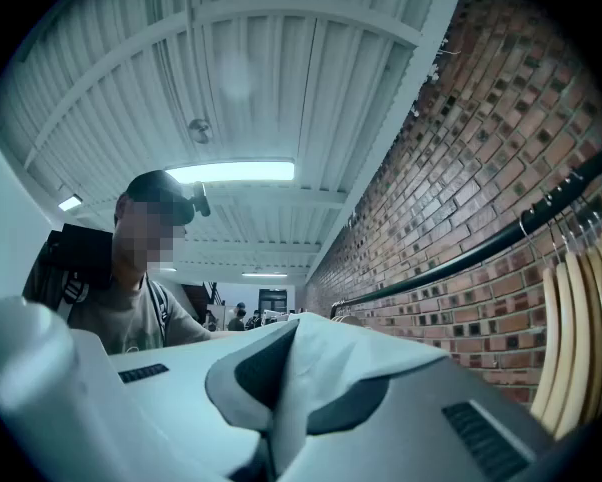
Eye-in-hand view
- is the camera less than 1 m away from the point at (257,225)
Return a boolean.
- False
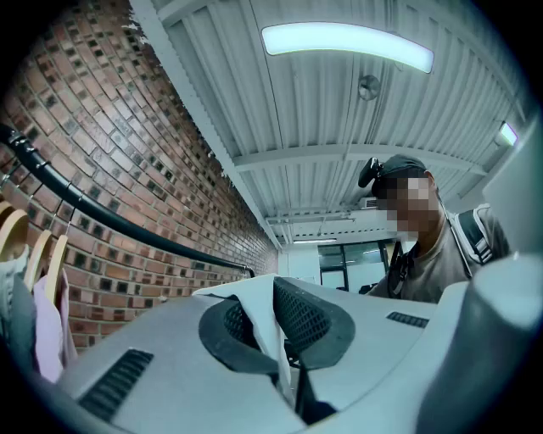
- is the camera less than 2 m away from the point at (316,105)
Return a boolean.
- True
